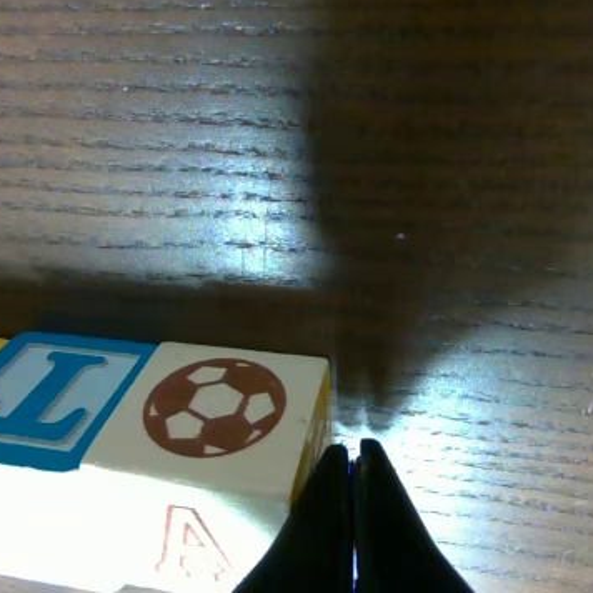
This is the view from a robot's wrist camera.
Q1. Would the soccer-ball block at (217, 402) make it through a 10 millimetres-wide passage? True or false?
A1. False.

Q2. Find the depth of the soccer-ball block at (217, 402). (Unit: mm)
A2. 84

